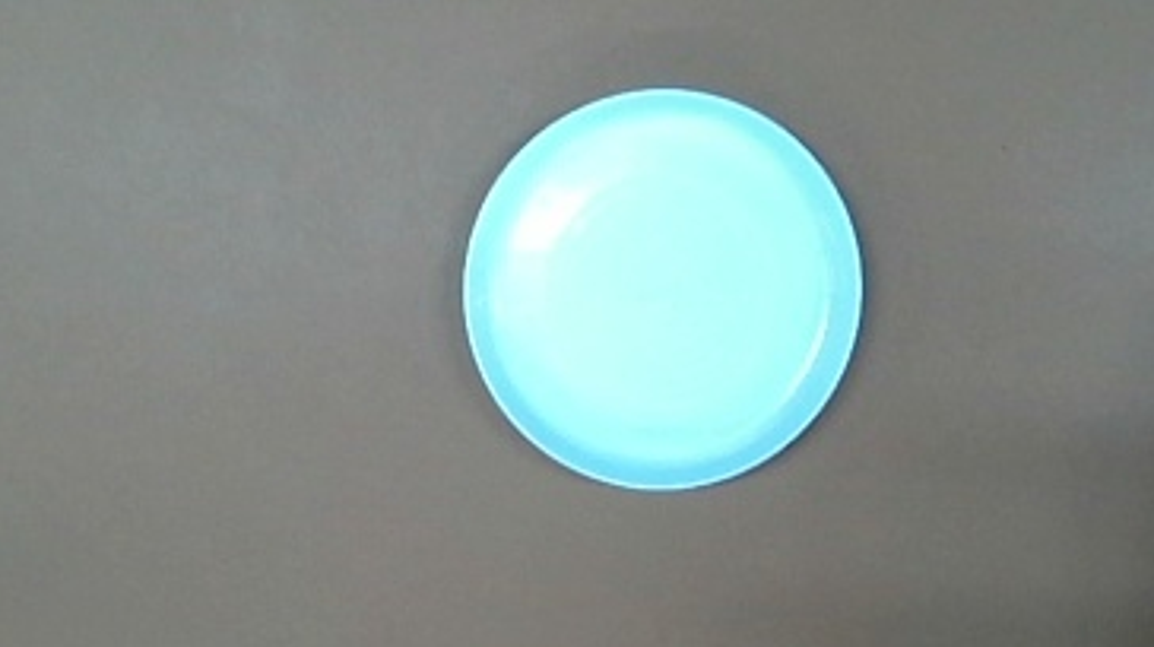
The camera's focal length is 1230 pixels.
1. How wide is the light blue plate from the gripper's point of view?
Approximately 18.5 cm.
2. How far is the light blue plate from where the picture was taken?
Approximately 58.1 cm.
